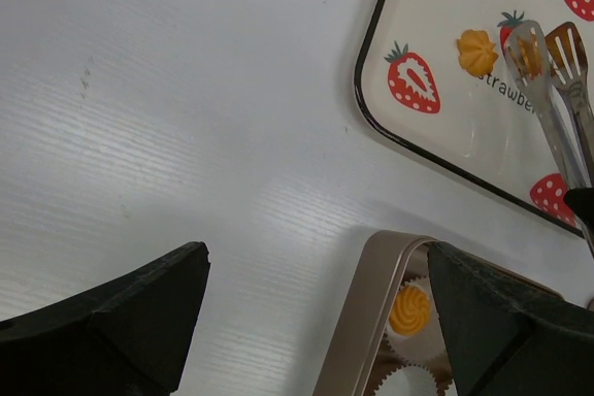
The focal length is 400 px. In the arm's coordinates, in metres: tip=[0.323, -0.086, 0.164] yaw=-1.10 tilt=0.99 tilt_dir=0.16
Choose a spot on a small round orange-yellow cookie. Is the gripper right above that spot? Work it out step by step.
Small round orange-yellow cookie: pixel (408, 318)
Going straight down, the gripper lands at: (236, 235)
Offset right in the picture ~ 0.141 m
Offset up in the picture ~ -0.073 m
Picture right, in the arm's axes = (cos(yaw), sin(yaw)) = (cos(-1.10), sin(-1.10)) = (0.454, -0.891)
Picture up, in the arm's axes = (-sin(yaw), cos(yaw)) = (0.891, 0.454)
Move = offset right * picture right + offset up * picture up = 0.141 * (0.454, -0.891) + (-0.073) * (0.891, 0.454) = (-0.001, -0.159) m
Target = tip + move = (0.323, -0.086) + (-0.001, -0.159) = (0.322, -0.245) m
Length of the move = sqrt((-0.001)**2 + (-0.159)**2) = 0.159 m
Lined up (within 0.02 m)? 0.159 >= 0.02, so no
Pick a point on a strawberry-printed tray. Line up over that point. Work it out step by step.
Strawberry-printed tray: pixel (472, 125)
Going straight down, the gripper lands at: (236, 235)
Offset right in the picture ~ 0.215 m
Offset up in the picture ~ 0.096 m
Picture right, in the arm's axes = (cos(yaw), sin(yaw)) = (cos(-1.10), sin(-1.10)) = (0.454, -0.891)
Picture up, in the arm's axes = (-sin(yaw), cos(yaw)) = (0.891, 0.454)
Move = offset right * picture right + offset up * picture up = 0.215 * (0.454, -0.891) + 0.096 * (0.891, 0.454) = (0.183, -0.148) m
Target = tip + move = (0.323, -0.086) + (0.183, -0.148) = (0.506, -0.234) m
Length of the move = sqrt(0.183**2 + (-0.148)**2) = 0.235 m
Already lined up (within 0.02 m)? 0.235 >= 0.02, so no
